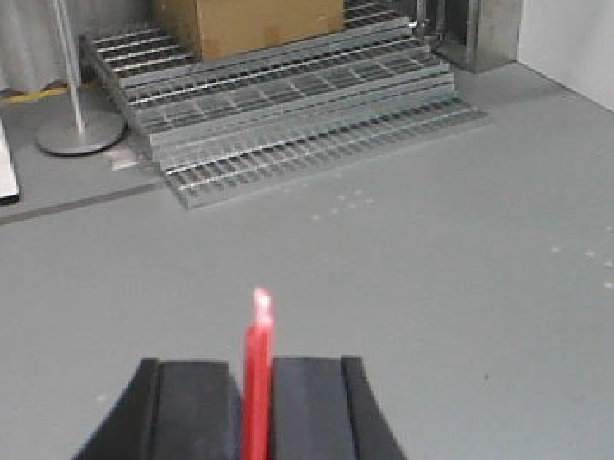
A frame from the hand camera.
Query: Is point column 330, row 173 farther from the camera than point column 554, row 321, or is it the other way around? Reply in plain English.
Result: Point column 330, row 173 lies farther out.
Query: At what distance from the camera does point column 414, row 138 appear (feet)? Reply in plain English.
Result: Around 8 feet.
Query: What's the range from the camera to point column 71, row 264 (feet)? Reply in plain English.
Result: It's 6 feet away.
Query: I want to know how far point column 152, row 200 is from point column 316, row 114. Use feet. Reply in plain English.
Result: It's about 2 feet.
